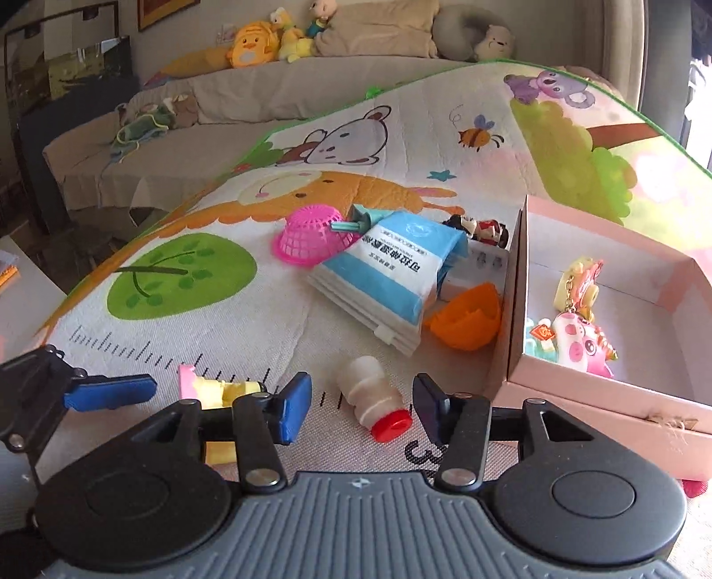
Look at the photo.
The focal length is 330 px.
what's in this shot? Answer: A black gripper over a cartoon-print mat with small toys, a packet and an open pink box on it, and a covered sofa with plush toys behind.
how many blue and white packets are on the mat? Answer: There is one.
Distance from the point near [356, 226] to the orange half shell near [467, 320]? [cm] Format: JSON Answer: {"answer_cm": 13.5}
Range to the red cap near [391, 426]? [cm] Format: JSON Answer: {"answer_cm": 15.6}
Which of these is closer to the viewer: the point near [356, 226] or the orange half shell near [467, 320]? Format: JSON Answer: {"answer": "orange half shell"}
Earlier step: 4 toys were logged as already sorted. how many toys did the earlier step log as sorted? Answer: It logged 4 toys as sorted.
